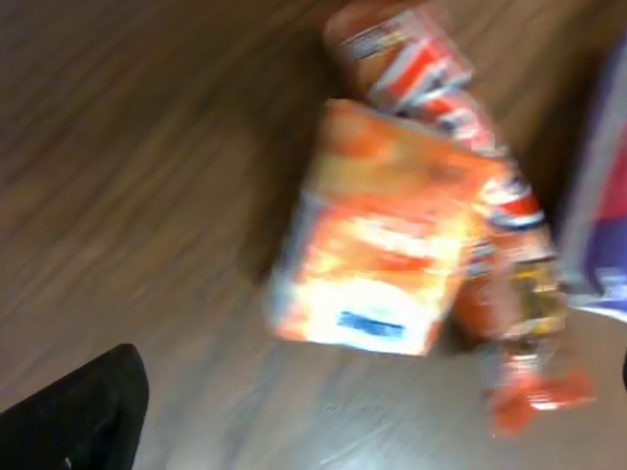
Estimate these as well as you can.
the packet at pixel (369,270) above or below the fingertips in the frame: above
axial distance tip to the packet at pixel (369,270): 0.057 meters
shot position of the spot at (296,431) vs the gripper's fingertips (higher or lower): lower
